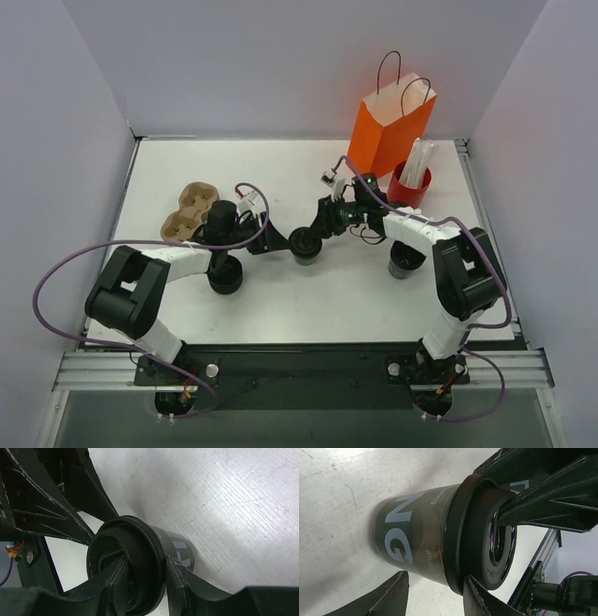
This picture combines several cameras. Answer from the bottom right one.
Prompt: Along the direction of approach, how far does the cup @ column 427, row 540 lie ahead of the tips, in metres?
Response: 0.021 metres

